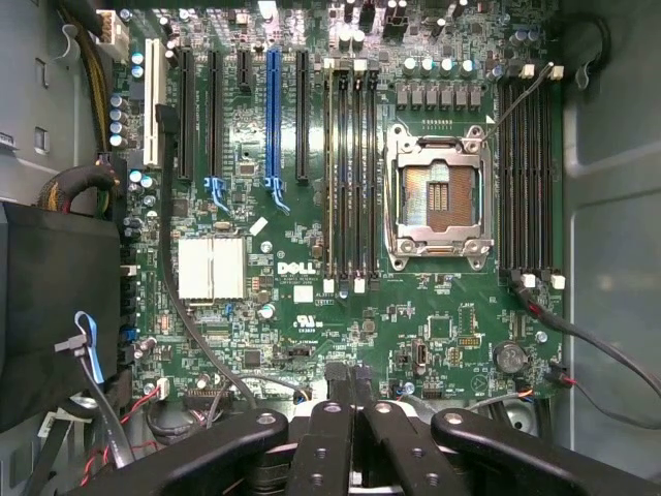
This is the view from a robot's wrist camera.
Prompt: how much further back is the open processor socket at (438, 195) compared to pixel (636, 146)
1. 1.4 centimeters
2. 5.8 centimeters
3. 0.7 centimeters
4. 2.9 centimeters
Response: 2

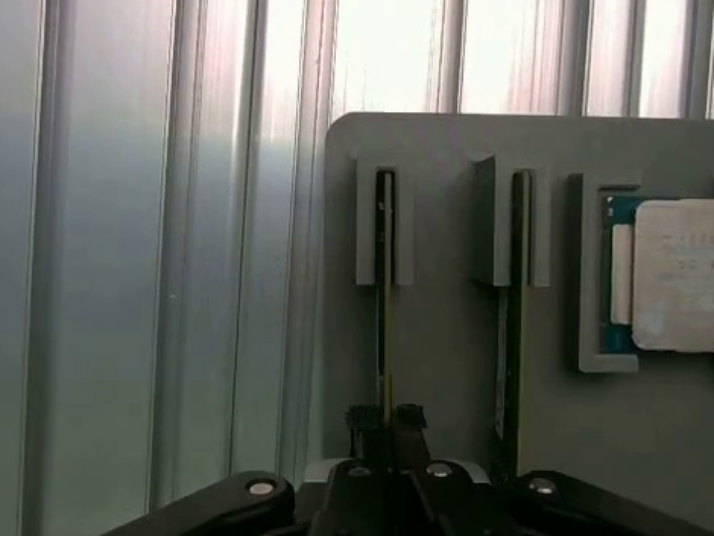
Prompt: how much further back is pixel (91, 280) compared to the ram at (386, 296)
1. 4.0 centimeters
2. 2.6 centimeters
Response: 2

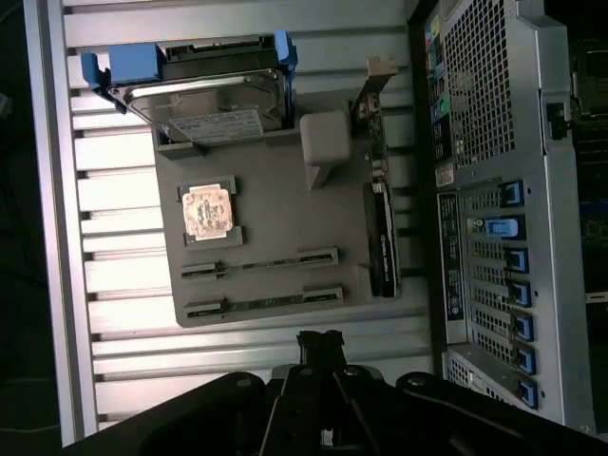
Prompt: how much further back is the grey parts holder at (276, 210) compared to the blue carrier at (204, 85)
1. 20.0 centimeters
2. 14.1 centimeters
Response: 2

